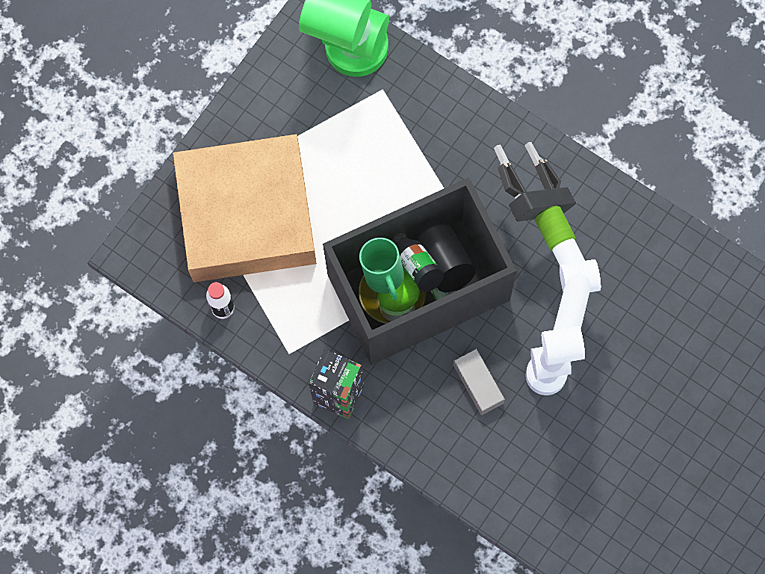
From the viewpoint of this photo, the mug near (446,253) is 3.4 metres away.
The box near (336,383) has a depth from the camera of 3.3 metres.
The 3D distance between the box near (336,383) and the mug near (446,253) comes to 0.3 metres.
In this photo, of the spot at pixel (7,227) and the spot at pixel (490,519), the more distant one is the spot at pixel (7,227).
